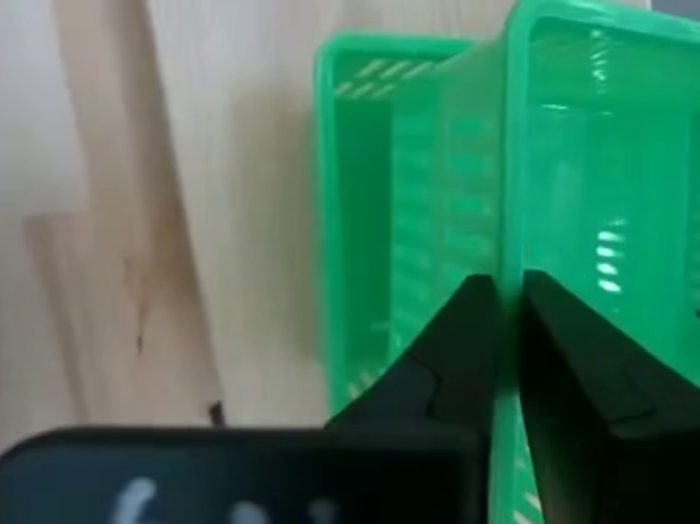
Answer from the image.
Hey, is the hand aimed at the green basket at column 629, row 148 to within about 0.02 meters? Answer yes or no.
no
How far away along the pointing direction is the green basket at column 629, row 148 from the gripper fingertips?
Roughly 3.8 inches.
